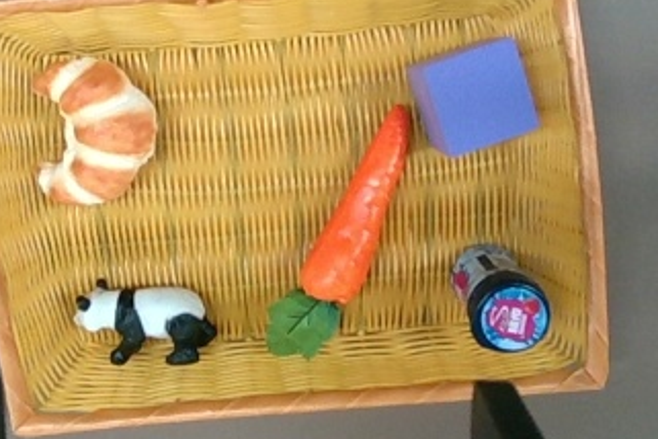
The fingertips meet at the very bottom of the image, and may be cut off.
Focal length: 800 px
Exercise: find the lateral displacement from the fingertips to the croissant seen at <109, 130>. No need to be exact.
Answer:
10cm left
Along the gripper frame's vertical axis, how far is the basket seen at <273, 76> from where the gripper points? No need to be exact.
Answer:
6cm up
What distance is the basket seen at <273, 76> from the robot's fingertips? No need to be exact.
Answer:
41cm
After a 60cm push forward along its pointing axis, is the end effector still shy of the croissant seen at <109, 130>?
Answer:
no
